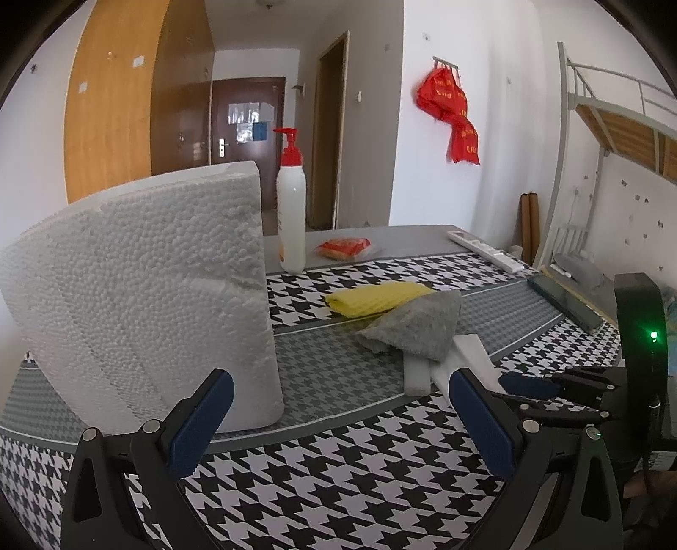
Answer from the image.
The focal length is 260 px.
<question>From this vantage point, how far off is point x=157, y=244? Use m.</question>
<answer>I'd estimate 0.081 m.</answer>
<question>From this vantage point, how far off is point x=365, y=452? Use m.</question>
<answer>I'd estimate 0.152 m.</answer>
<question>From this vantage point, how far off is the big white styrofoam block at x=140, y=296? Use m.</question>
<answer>I'd estimate 0.087 m.</answer>
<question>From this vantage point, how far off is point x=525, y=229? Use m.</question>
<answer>I'd estimate 1.814 m.</answer>
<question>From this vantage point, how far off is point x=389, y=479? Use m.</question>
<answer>I'd estimate 0.134 m.</answer>
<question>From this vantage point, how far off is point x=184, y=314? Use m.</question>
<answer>I'd estimate 0.100 m.</answer>
